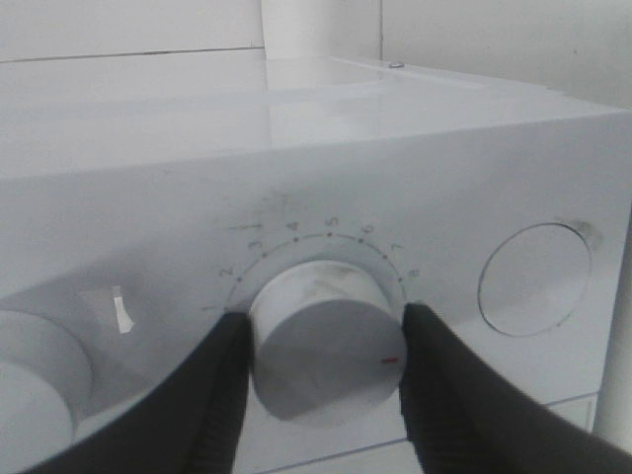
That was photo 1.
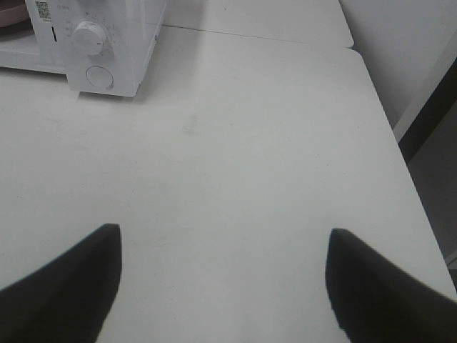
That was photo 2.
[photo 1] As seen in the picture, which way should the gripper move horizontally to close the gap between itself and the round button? right
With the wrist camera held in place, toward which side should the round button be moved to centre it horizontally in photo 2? right
